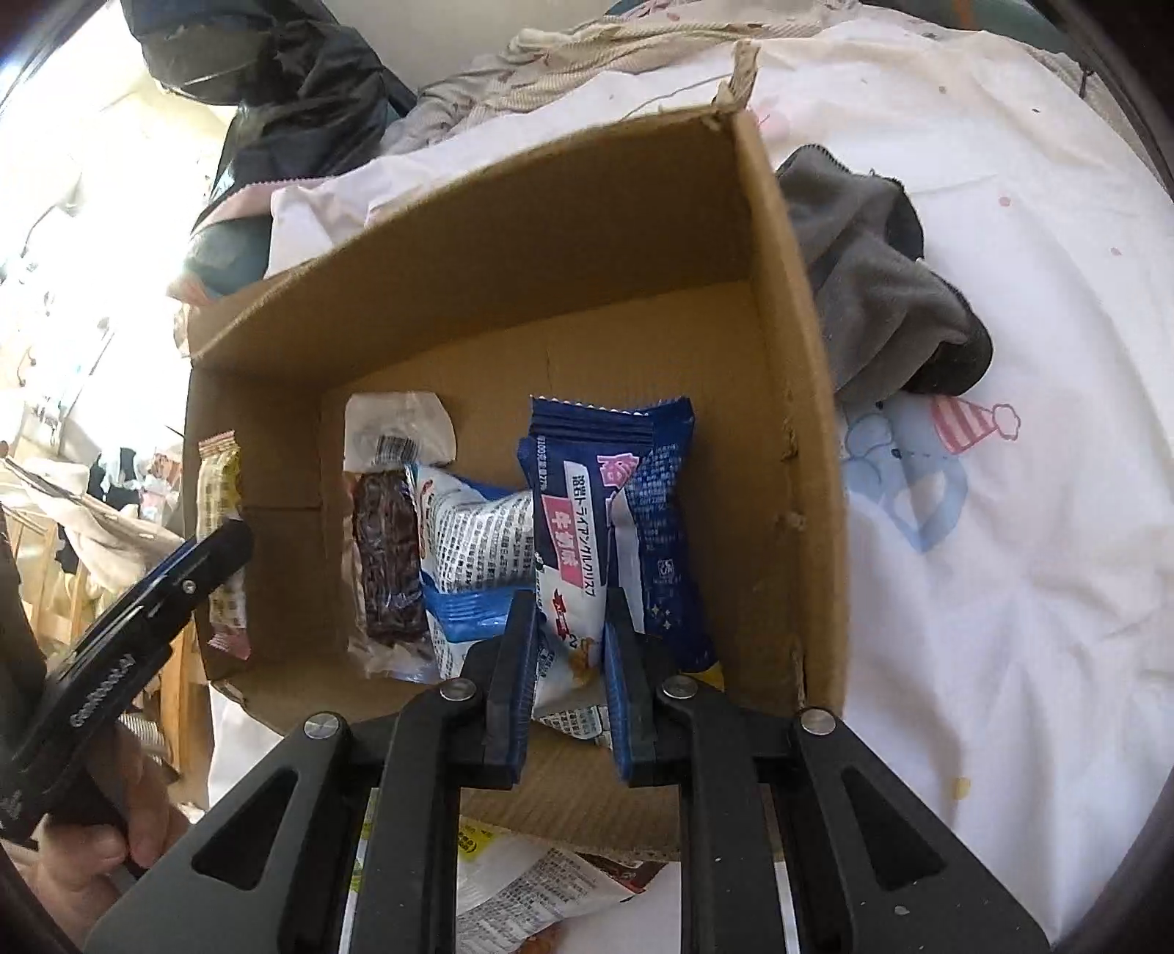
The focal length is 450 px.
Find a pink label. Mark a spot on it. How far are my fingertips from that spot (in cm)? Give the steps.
Where the fingertips would meet: at (573, 613), depth ~ 12.9 cm
Pink label: at (560, 518), depth ~ 11.6 cm
Ahead = object depth - fingertip depth = 11.6 - 12.9 = -1.3 cm
Right of the fingertips ~ -0.3 cm
Down from the fingertips ~ -2.9 cm
Straight-line distance = sqrt(ahead**2 + right**2 + down**2) = sqrt((-1.3)**2 + (-0.3)**2 + (-2.9)**2) = 3.2 cm
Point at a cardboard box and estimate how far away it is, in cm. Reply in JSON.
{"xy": [617, 266], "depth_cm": 15.8}
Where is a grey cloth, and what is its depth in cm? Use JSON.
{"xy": [899, 326], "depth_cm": 14.7}
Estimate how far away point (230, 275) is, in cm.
38.8
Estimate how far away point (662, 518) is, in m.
0.15
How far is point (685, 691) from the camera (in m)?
0.07
